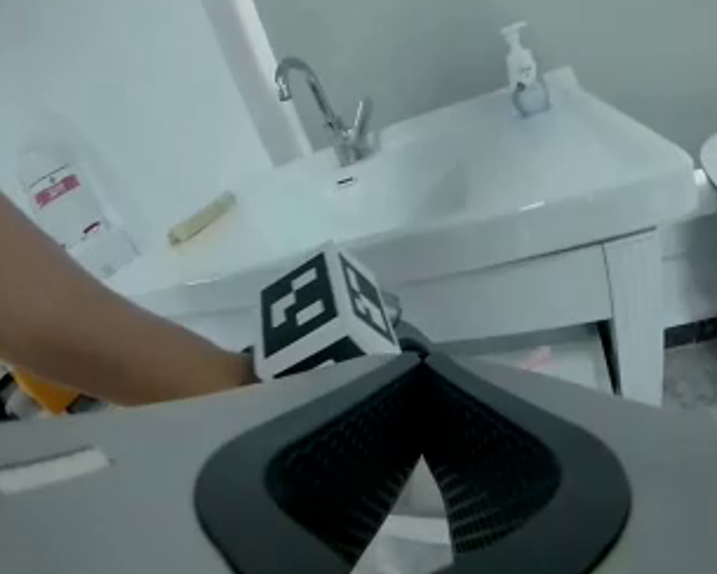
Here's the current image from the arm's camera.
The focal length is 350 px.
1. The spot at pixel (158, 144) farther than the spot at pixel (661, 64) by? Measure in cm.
55.1cm
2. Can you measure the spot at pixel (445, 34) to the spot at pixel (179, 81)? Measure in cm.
74.9cm
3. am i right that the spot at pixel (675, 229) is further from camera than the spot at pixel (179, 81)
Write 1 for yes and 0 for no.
0
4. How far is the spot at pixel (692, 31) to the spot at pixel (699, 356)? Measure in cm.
87.4cm
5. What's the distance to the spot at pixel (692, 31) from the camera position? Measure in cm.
42.7cm
